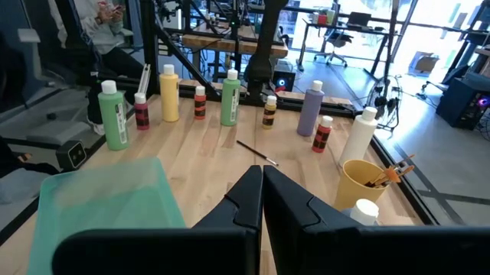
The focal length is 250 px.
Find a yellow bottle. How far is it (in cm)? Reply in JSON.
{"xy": [169, 94], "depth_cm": 68.8}
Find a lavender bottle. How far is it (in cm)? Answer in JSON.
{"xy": [311, 111], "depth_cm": 70.5}
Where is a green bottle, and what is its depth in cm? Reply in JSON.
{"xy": [112, 114], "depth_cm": 54.9}
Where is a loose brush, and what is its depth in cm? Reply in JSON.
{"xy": [256, 153], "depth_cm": 64.3}
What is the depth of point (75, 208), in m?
0.439
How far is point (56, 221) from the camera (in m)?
0.410
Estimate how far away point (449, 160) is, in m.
2.286
